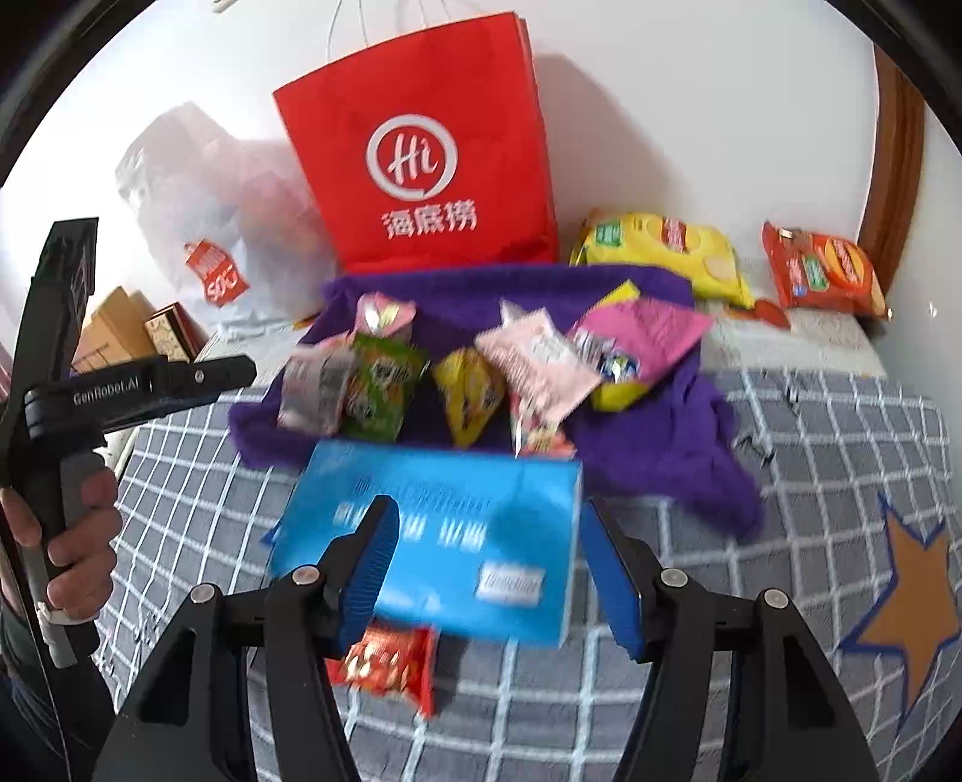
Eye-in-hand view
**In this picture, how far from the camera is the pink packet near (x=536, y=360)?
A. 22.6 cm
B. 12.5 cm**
A

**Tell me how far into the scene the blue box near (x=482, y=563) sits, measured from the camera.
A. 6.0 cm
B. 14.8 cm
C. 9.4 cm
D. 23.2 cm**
B

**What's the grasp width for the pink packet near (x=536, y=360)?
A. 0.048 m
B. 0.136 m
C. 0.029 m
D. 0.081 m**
A

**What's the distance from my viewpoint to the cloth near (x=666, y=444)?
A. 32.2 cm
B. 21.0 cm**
B

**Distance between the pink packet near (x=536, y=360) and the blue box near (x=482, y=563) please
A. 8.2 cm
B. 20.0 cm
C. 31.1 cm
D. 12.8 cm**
D

